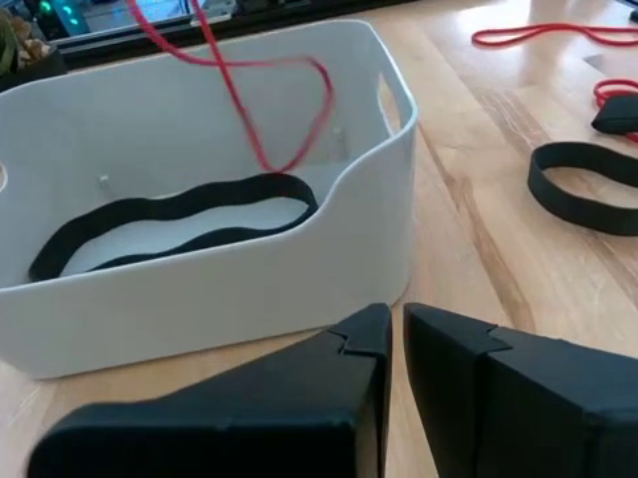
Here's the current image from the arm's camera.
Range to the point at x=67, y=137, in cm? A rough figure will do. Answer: Roughly 25 centimeters.
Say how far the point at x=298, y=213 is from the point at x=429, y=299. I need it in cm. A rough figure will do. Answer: Roughly 9 centimeters.
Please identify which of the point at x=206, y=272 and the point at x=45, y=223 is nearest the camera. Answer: The point at x=206, y=272.
